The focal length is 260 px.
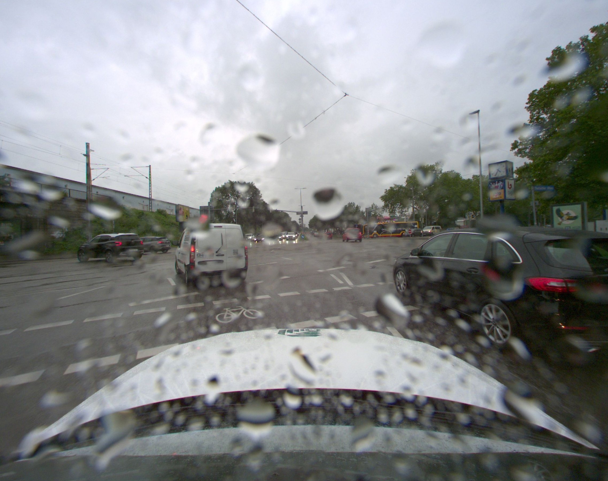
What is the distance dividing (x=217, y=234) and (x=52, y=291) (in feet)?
16.9

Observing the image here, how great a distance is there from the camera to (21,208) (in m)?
26.0

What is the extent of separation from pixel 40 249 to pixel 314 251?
2971 cm

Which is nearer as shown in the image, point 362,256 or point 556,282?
point 556,282

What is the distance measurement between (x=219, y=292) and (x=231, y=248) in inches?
46.7

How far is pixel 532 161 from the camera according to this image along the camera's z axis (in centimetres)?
2194

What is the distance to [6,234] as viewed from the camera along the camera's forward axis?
963 inches

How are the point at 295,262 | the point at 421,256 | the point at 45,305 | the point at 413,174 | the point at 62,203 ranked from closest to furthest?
the point at 421,256, the point at 45,305, the point at 295,262, the point at 62,203, the point at 413,174

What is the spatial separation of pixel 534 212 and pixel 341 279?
27.4ft

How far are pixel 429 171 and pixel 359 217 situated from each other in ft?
67.4

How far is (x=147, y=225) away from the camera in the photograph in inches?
1379

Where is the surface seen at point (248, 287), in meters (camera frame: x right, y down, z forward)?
(-1.55, 1.29, 7.26)

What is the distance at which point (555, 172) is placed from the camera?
832 inches

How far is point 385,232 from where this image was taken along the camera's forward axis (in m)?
55.8

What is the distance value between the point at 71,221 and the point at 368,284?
121 ft

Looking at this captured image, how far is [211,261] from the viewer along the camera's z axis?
694 centimetres

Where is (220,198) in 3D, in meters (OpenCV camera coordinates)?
(-18.31, -9.06, 56.25)

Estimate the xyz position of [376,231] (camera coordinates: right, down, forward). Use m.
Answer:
(15.36, -1.99, 55.85)

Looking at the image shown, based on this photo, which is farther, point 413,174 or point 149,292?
point 413,174

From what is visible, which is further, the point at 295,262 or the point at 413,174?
the point at 413,174

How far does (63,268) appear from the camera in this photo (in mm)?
12505

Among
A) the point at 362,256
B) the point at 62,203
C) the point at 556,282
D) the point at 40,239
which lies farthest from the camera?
the point at 62,203

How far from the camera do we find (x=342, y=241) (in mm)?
26560
